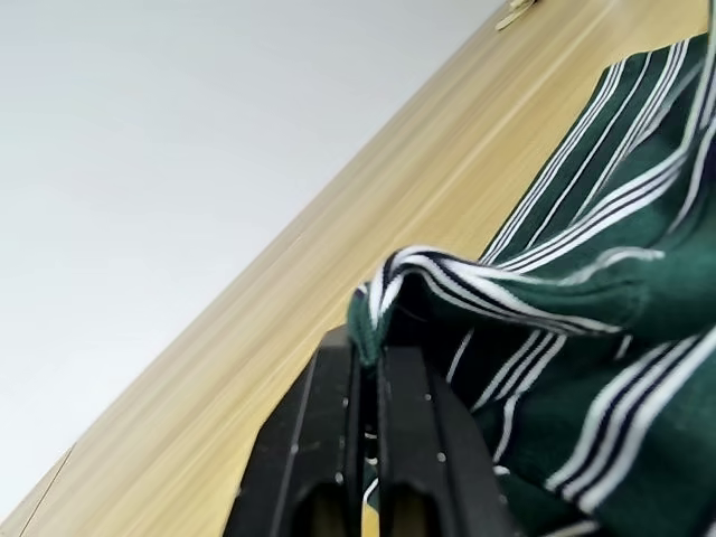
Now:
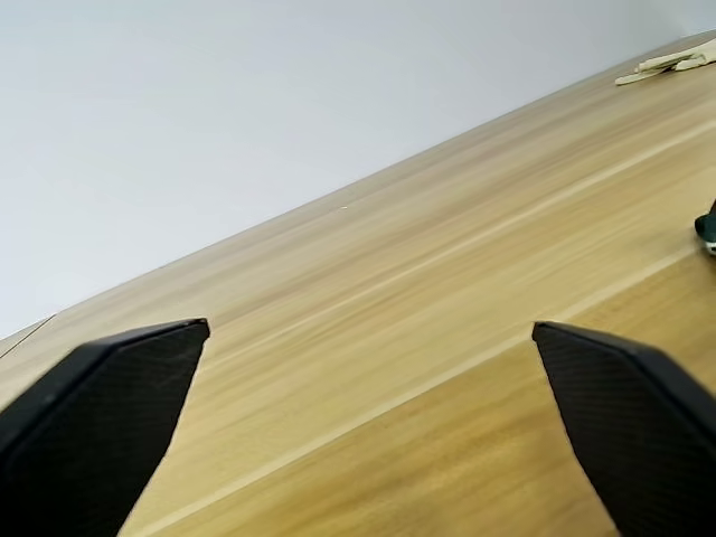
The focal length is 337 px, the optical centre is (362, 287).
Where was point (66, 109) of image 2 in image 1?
[20, 249]
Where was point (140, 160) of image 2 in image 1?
[104, 268]
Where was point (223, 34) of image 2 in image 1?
[134, 128]
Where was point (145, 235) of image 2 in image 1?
[135, 333]
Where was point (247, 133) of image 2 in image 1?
[191, 205]
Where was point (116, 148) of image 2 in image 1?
[78, 266]
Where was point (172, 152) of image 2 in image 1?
[130, 249]
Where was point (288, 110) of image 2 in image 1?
[219, 170]
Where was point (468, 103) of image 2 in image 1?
[378, 99]
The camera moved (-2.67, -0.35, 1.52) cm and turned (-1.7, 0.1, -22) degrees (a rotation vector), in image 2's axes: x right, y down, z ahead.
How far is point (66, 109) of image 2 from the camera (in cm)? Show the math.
In image 1: (20, 249)
Lens distortion: small
With the camera's turn undone = (20, 249) rotated by (1.7, -0.1, 22) degrees = (57, 112)
Disparity in x = 57 - 66 = -9 px, too small to triangulate
Estimated depth ≈ 45.3 cm
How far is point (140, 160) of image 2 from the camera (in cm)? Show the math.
In image 1: (104, 268)
Lens distortion: small
With the camera's turn undone = (104, 268) rotated by (1.7, -0.1, 22) degrees = (129, 162)
Disparity in x = 129 - 140 = -11 px
Pixels from centre = 129 - 362 = -233 px
Depth = (focal length * move right - pixels from centre * move ahead) / disparity = (337 * (-2.67) - (-233) * 1.52) / (-11) = (-899.79 - (-354.16)) / (-11) = -545.63 / (-11) = 49.6 cm
